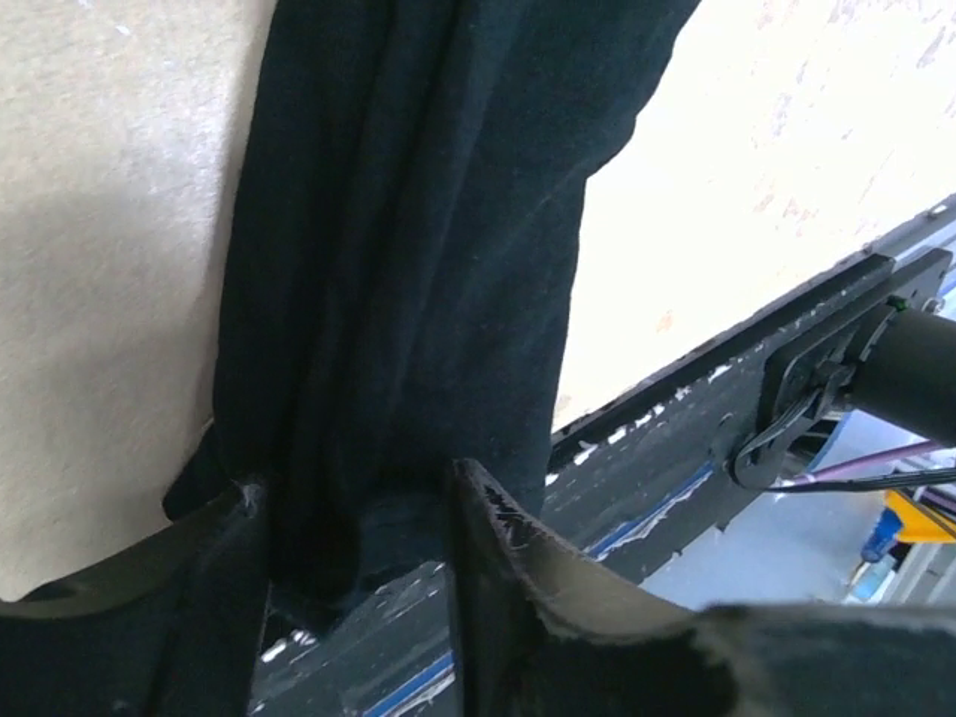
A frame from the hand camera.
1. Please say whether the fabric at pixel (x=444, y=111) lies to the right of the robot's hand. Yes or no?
Yes.
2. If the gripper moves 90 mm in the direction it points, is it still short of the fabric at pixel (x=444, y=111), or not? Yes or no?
No.
